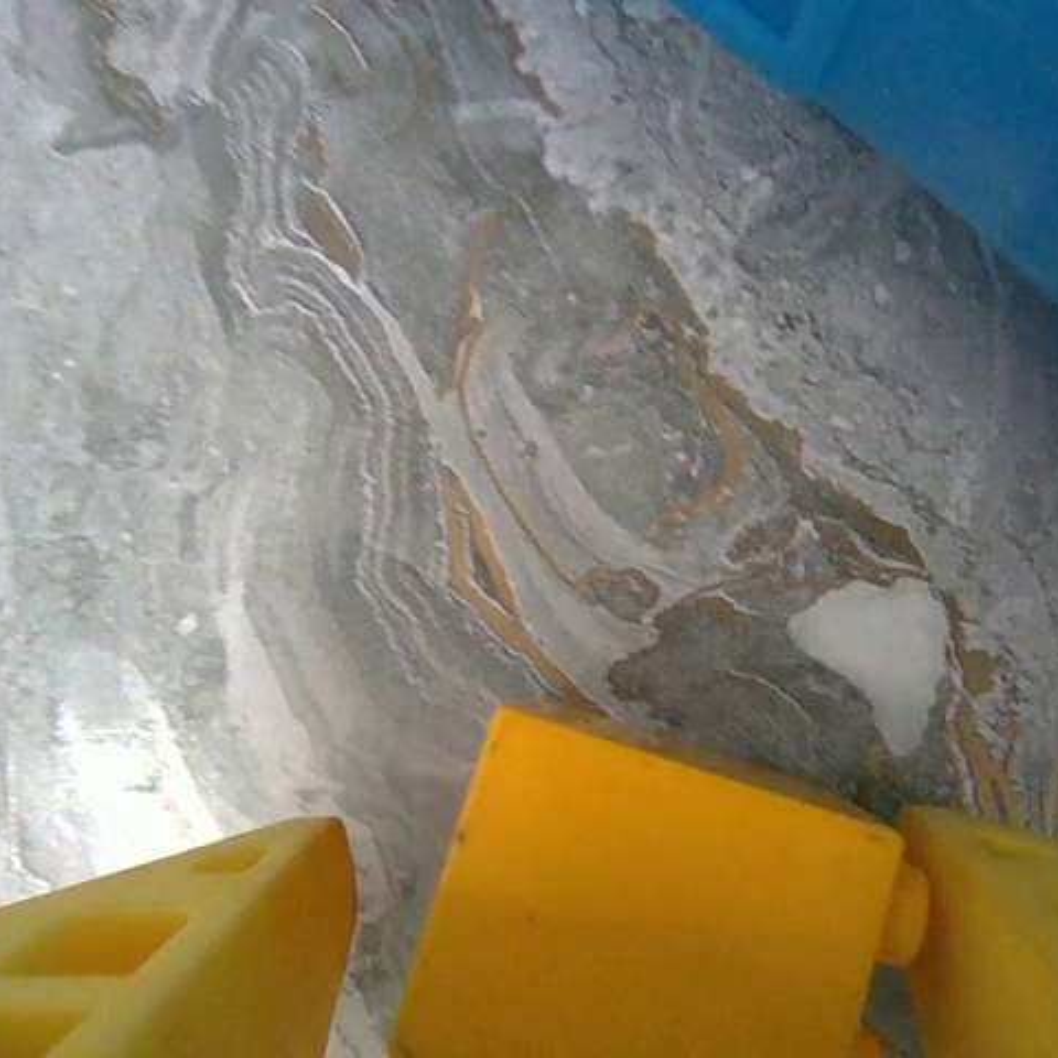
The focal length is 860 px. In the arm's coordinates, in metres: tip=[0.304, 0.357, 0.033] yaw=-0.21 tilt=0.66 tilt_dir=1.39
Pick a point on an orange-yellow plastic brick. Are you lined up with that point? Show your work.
Orange-yellow plastic brick: at (644, 937)
Going straight down, the gripper lands at: (623, 855)
Error right in the image ≈ 0.003 m
Error up in the image ≈ -0.004 m
Image right, in the arm's axes = (cos(yaw), sin(yaw)) = (cos(-0.21), sin(-0.21)) = (0.978, -0.208)
Image up, in the arm's axes = (-sin(yaw), cos(yaw)) = (0.208, 0.978)
Move = error right * image right + error up * image up = 0.003 * (0.978, -0.208) + (-0.004) * (0.208, 0.978) = (0.002, -0.005) m
Target = tip + move = (0.304, 0.357) + (0.002, -0.005) = (0.306, 0.352) m
Length of the move = sqrt(0.002^2 + (-0.005)^2) = 0.005 m
Lined up (within 0.02 m)? 0.005 < 0.02, so yes
